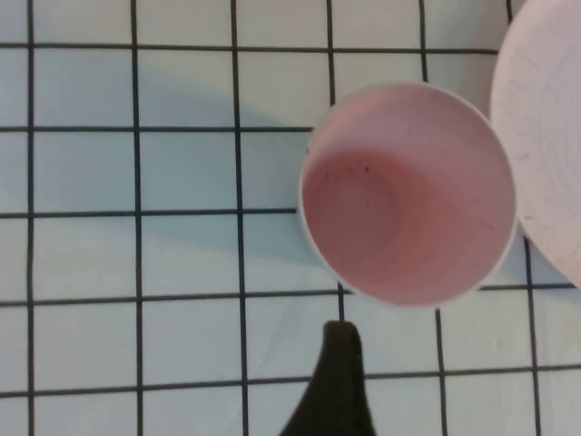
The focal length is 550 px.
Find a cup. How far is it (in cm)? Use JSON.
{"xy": [408, 195], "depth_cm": 27.3}
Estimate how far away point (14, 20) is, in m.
0.28
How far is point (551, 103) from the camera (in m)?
0.30
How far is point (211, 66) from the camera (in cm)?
28.3
